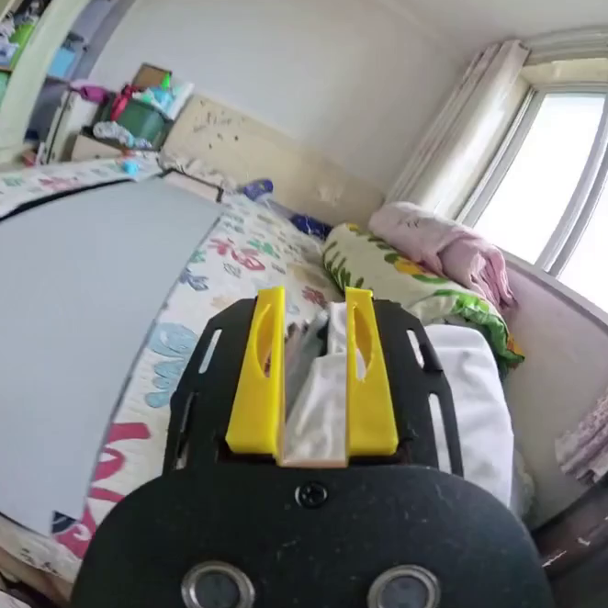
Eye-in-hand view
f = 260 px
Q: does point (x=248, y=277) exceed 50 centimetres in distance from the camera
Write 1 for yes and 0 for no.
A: 1
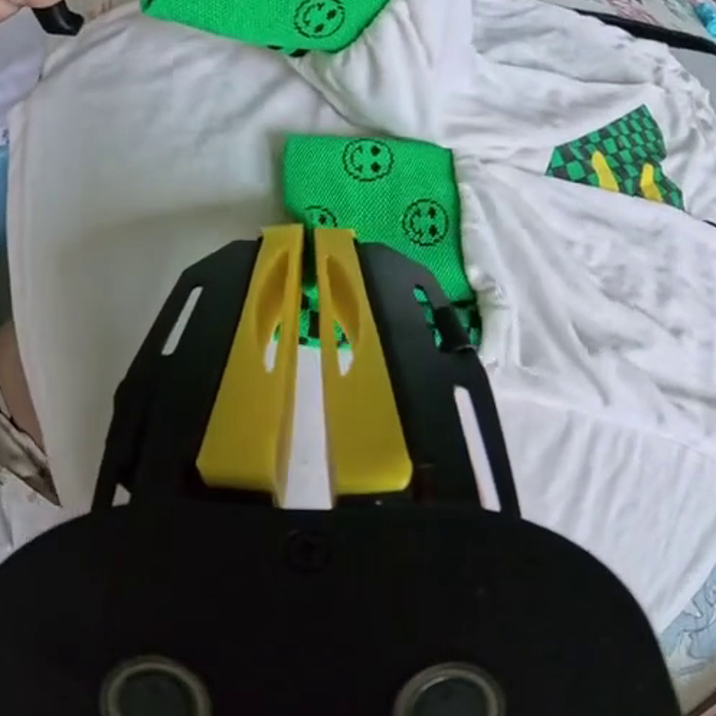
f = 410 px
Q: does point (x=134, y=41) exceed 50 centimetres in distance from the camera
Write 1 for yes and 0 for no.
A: 0
